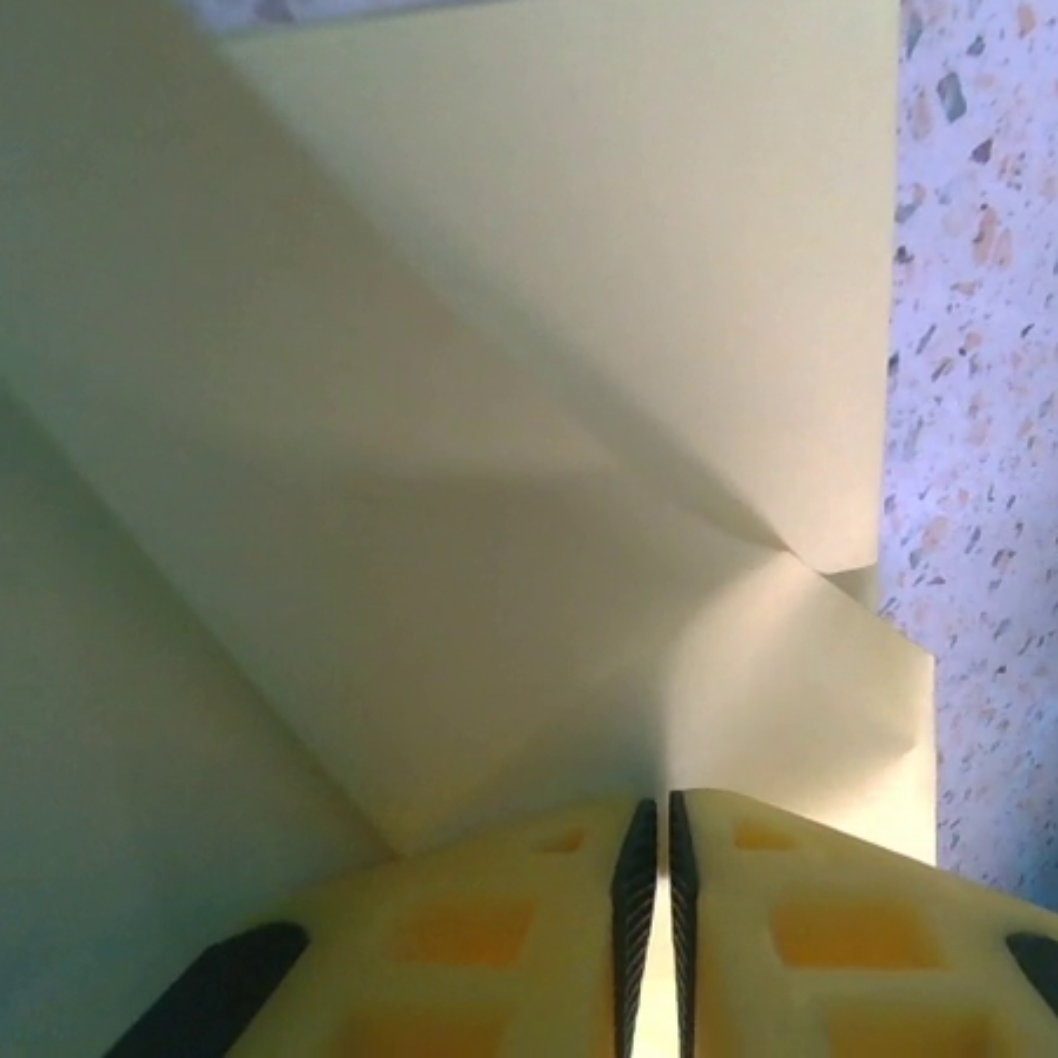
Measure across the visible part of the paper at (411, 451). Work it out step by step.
Physical size ≈ 6.1 cm
Edges: (402, 848), (421, 15)
Apparent size = √((421 − 402)² + (848 − 15)²) = 833 px
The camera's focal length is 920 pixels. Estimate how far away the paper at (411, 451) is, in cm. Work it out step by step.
Distance = focal length × physical size ÷ apparent size = 920 × 6.1 ÷ 833 = 6.7 cm
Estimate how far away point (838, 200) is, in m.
0.080
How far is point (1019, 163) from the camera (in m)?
0.093
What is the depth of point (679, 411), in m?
0.077
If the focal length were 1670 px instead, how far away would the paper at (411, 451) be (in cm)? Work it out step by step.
Distance = focal length × physical size ÷ apparent size = 1670 × 6.1 ÷ 833 = 12.2 cm
